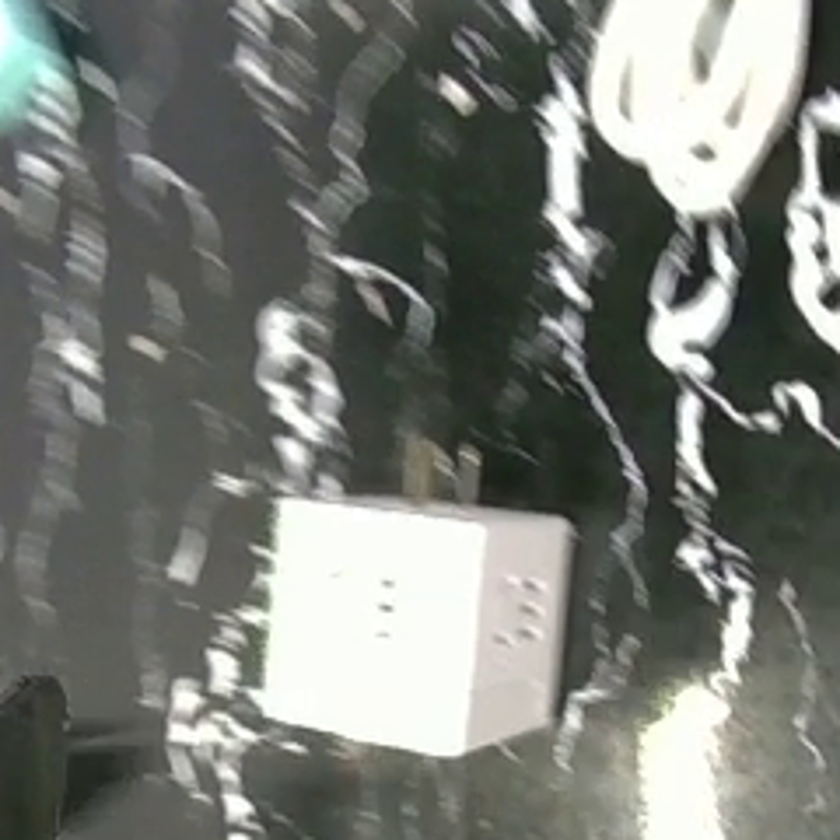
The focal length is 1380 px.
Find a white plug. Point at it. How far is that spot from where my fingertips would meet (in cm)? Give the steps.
Where the fingertips would meet: pixel (449, 715), depth ≈ 14.9 cm
White plug: pixel (418, 617), depth ≈ 34.1 cm
Ahead = object depth − fingertip depth = 34.1 − 14.9 = 19.2 cm
Right of the fingertips ≈ -1.0 cm
Down from the fingertips ≈ 0.1 cm
Straight-line distance = √(ahead² + right² + down²) = √(19.2² + (-1.0)² + 0.1²) = 19.2 cm
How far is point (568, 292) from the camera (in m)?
0.38
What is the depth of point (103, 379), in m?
0.47
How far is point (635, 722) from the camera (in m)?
0.38
